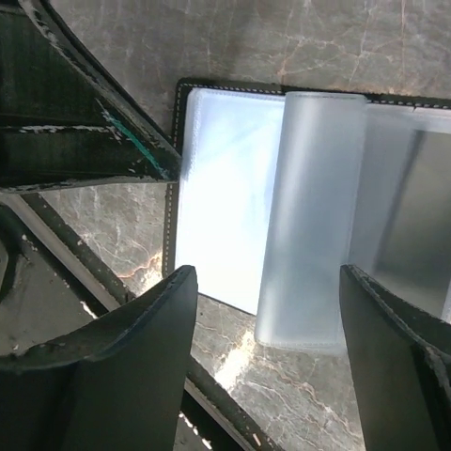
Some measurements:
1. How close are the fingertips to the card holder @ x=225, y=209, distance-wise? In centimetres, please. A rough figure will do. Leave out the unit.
5
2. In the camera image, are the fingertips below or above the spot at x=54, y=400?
above
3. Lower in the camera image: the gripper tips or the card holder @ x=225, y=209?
the gripper tips
